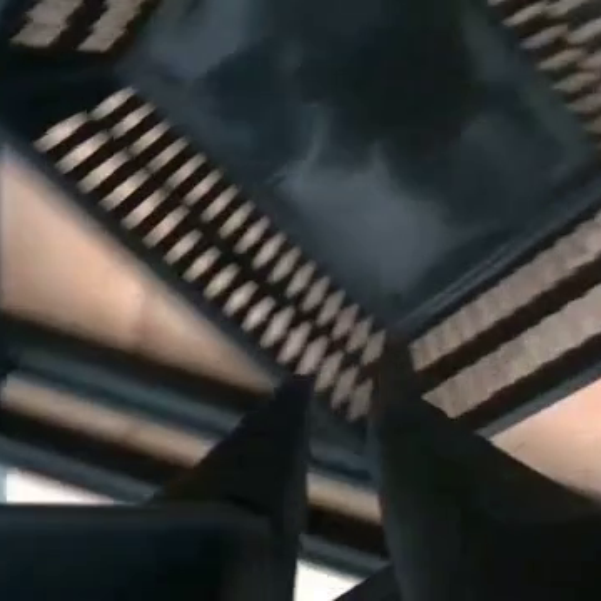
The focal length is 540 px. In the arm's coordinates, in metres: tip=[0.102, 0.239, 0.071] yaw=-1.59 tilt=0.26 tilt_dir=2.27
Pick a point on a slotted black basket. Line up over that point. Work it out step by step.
Slotted black basket: at (424, 172)
Spot straight below the gripper: (377, 235)
Offset right in the image: about 0.013 m
Offset up in the image: about 0.022 m
Image right, in the arm's axes = (cos(yaw), sin(yaw)) = (cos(-1.59), sin(-1.59)) = (-0.019, -1.000)
Image up, in the arm's axes = (-sin(yaw), cos(yaw)) = (1.000, -0.019)
Move = offset right * image right + offset up * image up = 0.013 * (-0.019, -1.000) + 0.022 * (1.000, -0.019) = (0.022, -0.013) m
Target = tip + move = (0.102, 0.239) + (0.022, -0.013) = (0.124, 0.226) m
Distance to move = sqrt(0.022^2 + (-0.013)^2) = 0.026 m
Lined up before the move (within 0.02 m)? 0.026 >= 0.02, so no
